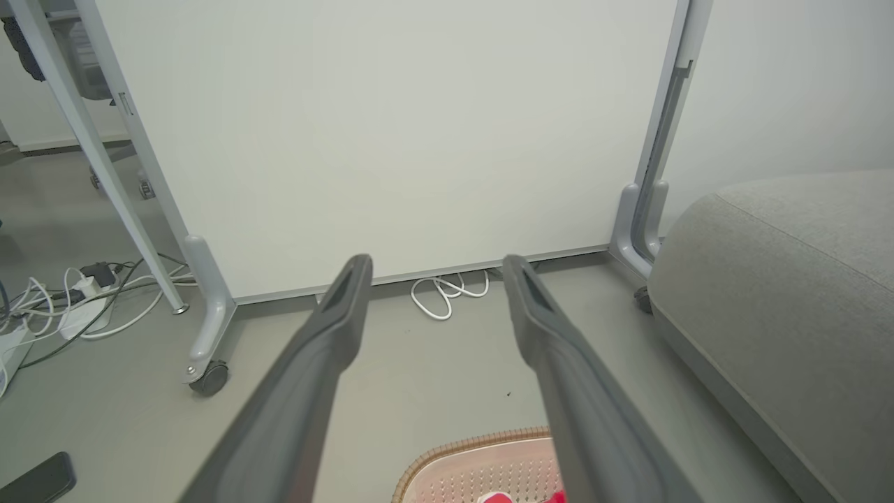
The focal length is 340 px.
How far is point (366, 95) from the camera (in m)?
0.59
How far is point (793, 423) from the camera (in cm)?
38.2
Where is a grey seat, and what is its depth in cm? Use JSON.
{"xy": [771, 281], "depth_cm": 41.0}
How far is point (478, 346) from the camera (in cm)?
70.3
